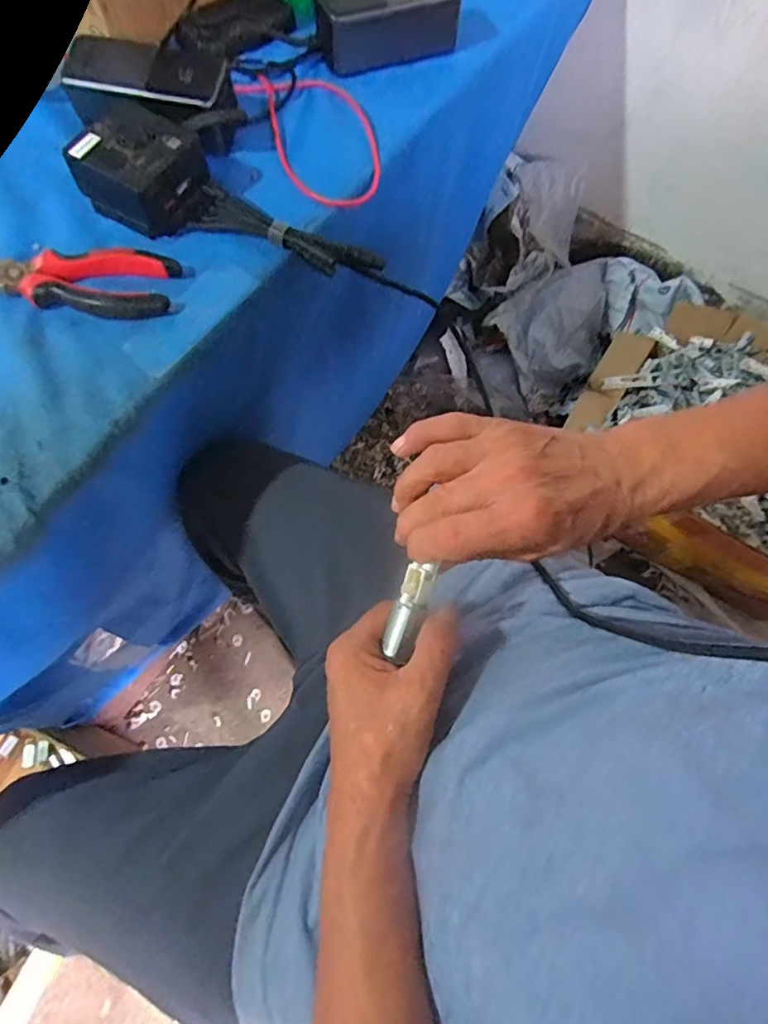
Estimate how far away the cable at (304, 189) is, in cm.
48.1
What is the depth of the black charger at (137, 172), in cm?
43.3
